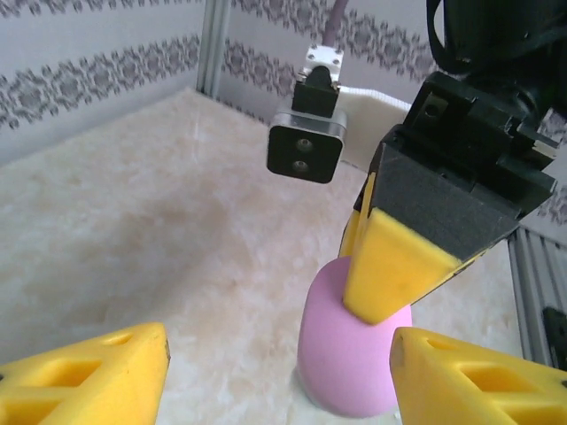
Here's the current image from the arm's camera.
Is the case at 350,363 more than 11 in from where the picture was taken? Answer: No
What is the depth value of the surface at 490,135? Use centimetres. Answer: 13.7 cm
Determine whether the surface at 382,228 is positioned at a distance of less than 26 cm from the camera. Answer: Yes
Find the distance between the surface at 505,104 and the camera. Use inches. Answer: 5.6 in
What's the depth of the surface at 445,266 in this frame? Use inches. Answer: 4.6 in
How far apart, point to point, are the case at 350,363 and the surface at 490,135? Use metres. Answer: 0.103 m
